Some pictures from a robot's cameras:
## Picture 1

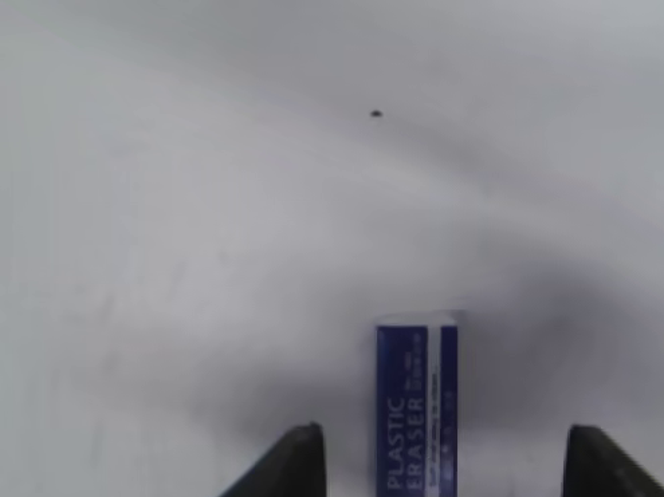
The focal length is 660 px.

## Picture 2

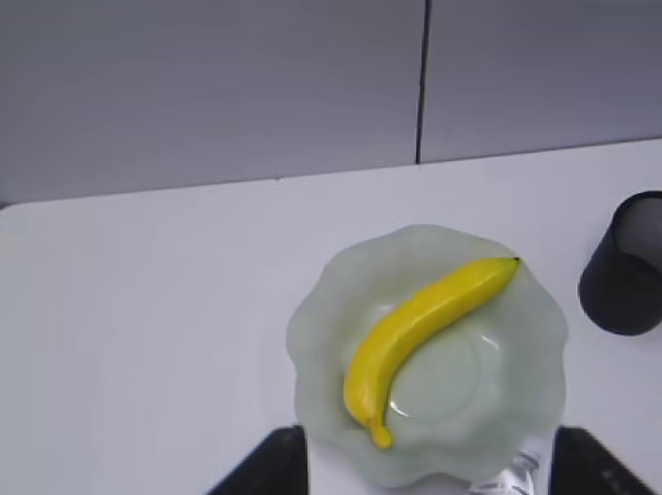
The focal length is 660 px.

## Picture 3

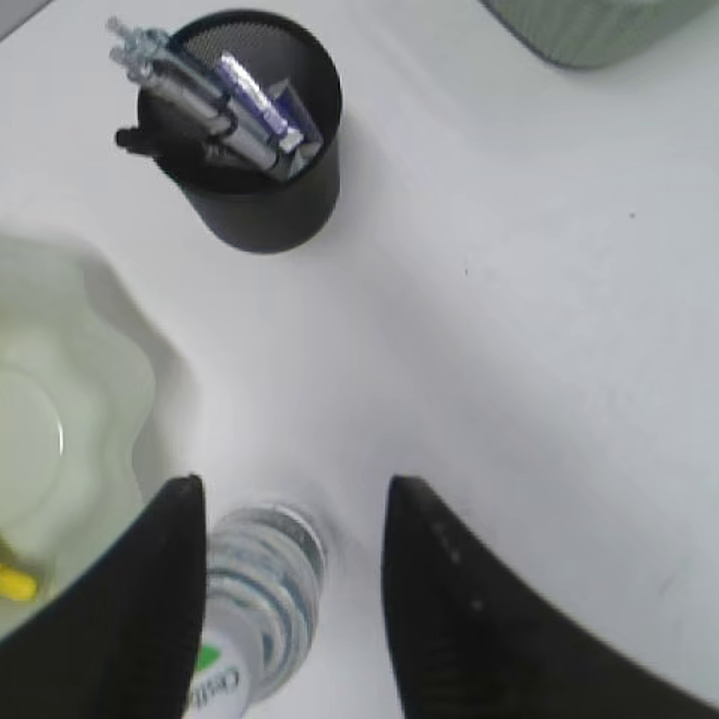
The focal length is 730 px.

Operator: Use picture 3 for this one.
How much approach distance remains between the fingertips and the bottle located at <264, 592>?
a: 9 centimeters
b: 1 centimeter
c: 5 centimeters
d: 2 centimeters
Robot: a
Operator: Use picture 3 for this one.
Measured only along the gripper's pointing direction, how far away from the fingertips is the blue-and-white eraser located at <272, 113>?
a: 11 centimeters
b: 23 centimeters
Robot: b
